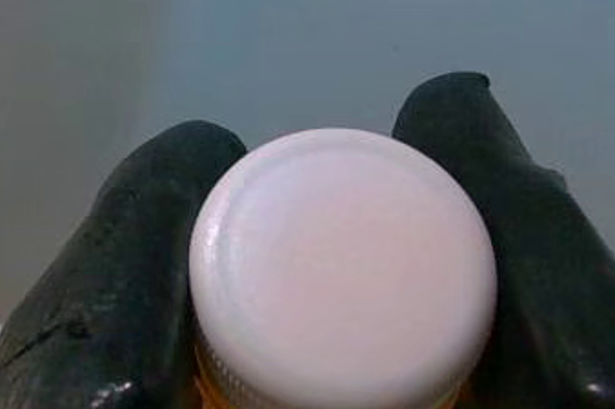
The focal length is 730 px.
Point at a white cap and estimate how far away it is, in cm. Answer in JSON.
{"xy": [344, 279], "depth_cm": 6.5}
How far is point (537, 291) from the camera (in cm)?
6.1
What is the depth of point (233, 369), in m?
0.063
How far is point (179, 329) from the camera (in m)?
0.063
